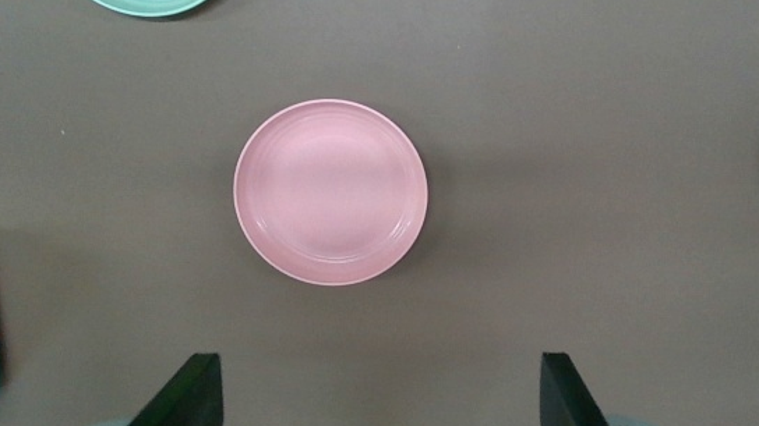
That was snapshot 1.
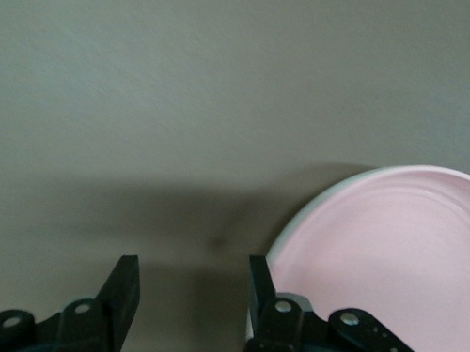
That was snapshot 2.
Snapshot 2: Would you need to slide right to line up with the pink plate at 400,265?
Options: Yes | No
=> Yes
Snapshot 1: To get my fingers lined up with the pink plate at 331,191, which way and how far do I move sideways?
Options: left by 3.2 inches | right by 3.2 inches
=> left by 3.2 inches
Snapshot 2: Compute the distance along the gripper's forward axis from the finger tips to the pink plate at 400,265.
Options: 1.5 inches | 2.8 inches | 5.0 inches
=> 2.8 inches
